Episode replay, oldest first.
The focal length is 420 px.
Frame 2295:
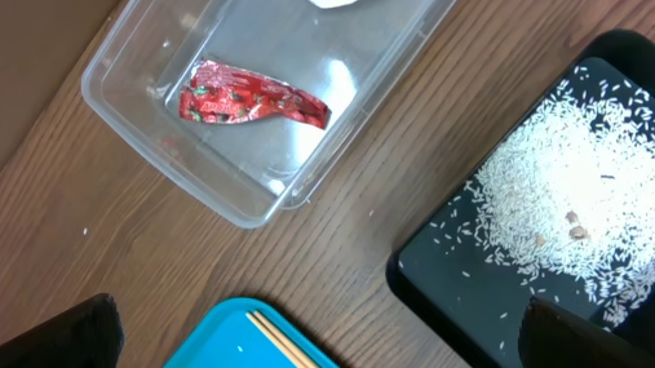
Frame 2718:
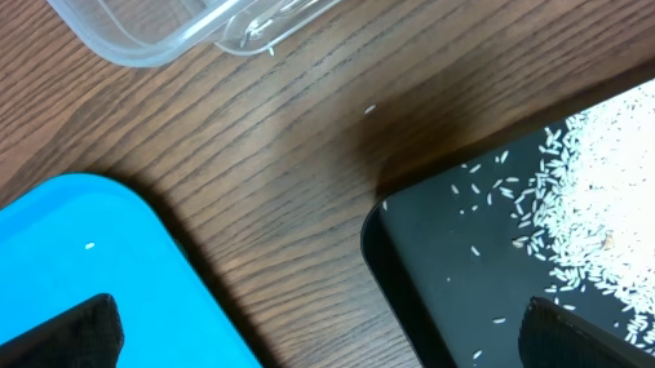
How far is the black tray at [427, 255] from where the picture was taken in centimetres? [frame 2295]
About 37.4 centimetres.
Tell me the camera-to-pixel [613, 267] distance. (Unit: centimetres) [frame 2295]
It's about 34.9 centimetres away.
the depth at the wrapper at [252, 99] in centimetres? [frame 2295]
Roughly 36.7 centimetres from the viewpoint.
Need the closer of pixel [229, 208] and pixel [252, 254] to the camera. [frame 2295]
I'd say pixel [229, 208].
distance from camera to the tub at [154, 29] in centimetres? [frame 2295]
Approximately 33.9 centimetres.
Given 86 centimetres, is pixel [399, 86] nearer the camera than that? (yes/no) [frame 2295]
yes
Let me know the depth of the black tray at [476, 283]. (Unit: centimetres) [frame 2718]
Estimated at 23.7 centimetres.
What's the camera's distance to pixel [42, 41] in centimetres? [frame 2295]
Maybe 38.2 centimetres.
